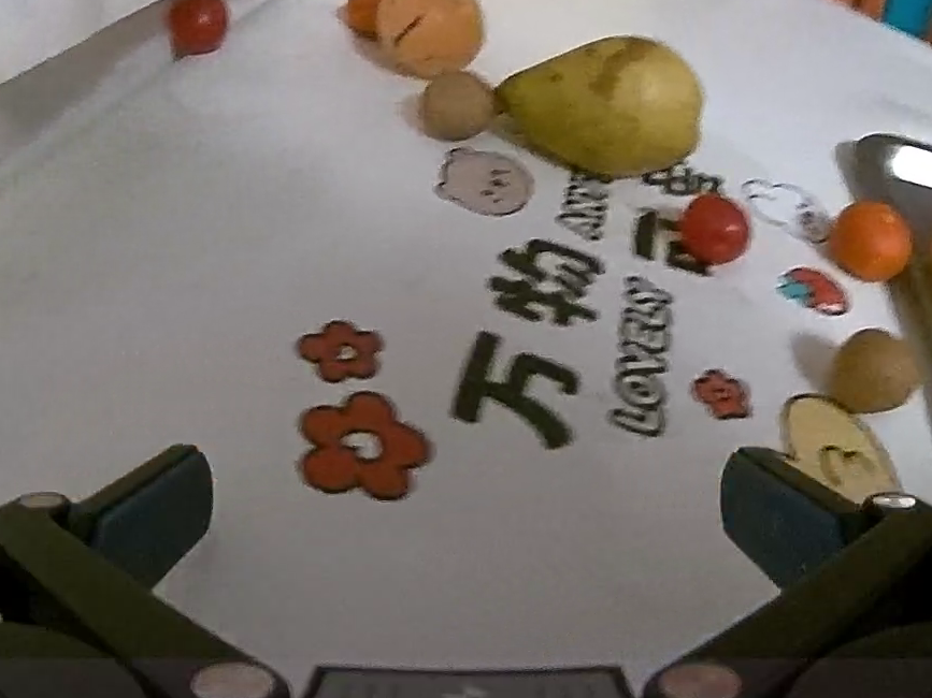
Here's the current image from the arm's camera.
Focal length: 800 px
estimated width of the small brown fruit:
2.8 cm
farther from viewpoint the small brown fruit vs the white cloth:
The small brown fruit
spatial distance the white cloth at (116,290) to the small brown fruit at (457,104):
13.9 cm
